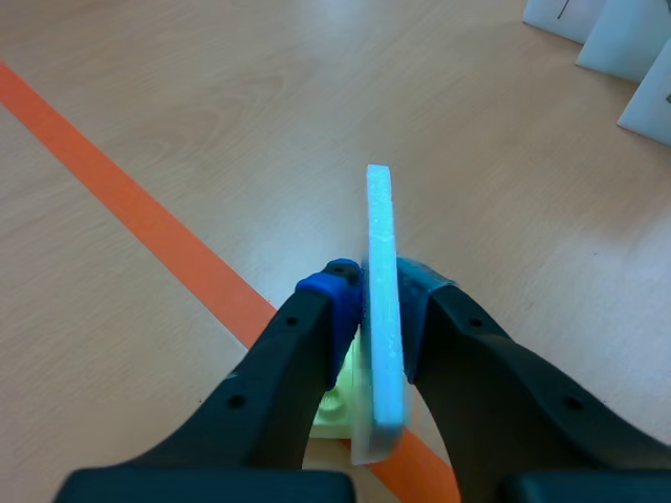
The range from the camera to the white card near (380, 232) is 8.8 centimeters.
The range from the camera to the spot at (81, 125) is 24.6 centimeters.
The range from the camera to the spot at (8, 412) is 15.3 centimeters.
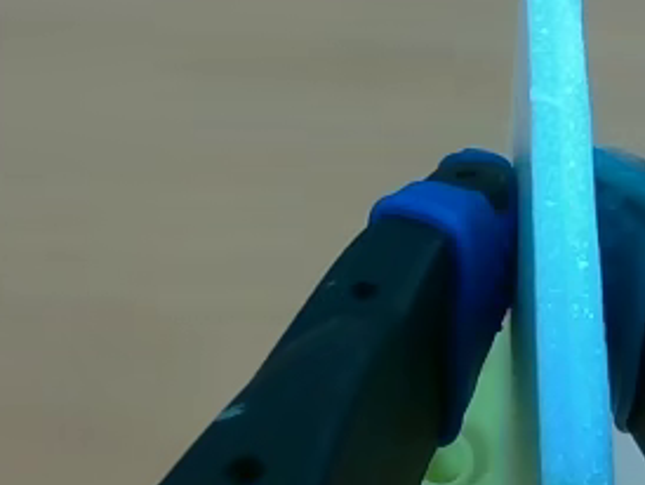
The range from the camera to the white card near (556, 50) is 9.7 centimeters.
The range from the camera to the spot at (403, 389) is 8.7 centimeters.
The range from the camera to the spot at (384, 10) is 30.0 centimeters.
